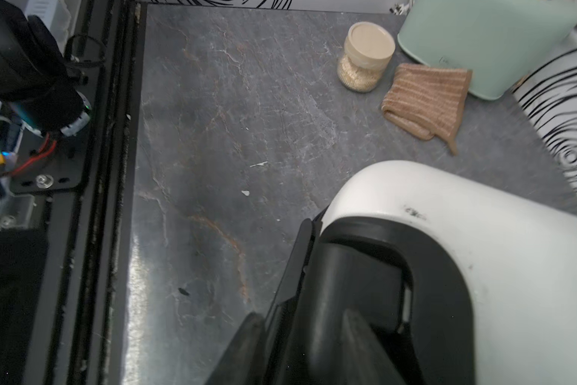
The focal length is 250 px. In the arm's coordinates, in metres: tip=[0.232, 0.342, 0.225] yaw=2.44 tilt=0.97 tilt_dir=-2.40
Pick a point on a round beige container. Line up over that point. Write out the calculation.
Round beige container: at (369, 47)
Where the gripper would land: (268, 325)
Offset right in the picture: about 0.125 m
Offset up in the picture: about 0.361 m
Picture right, in the arm's axes = (cos(yaw), sin(yaw)) = (cos(2.44), sin(2.44)) = (-0.764, 0.645)
Picture up, in the arm's axes = (-sin(yaw), cos(yaw)) = (-0.645, -0.764)
Move = offset right * picture right + offset up * picture up = 0.125 * (-0.764, 0.645) + 0.361 * (-0.645, -0.764) = (-0.328, -0.195) m
Goal = tip + move = (0.232, 0.342) + (-0.328, -0.195) = (-0.096, 0.147) m
Length of the move = sqrt((-0.328)^2 + (-0.195)^2) = 0.382 m
Lined up already (within 0.02 m)? 0.382 >= 0.02, so no
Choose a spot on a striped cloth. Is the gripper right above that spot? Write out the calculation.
Striped cloth: at (422, 105)
Where the gripper would land: (268, 325)
Offset right in the picture: about 0.239 m
Offset up in the picture: about 0.316 m
Picture right, in the arm's axes = (cos(yaw), sin(yaw)) = (cos(2.44), sin(2.44)) = (-0.764, 0.645)
Picture up, in the arm's axes = (-sin(yaw), cos(yaw)) = (-0.645, -0.764)
Move = offset right * picture right + offset up * picture up = 0.239 * (-0.764, 0.645) + 0.316 * (-0.645, -0.764) = (-0.386, -0.087) m
Goal = tip + move = (0.232, 0.342) + (-0.386, -0.087) = (-0.154, 0.255) m
Length of the move = sqrt((-0.386)^2 + (-0.087)^2) = 0.396 m
Lined up (within 0.02 m)? 0.396 >= 0.02, so no
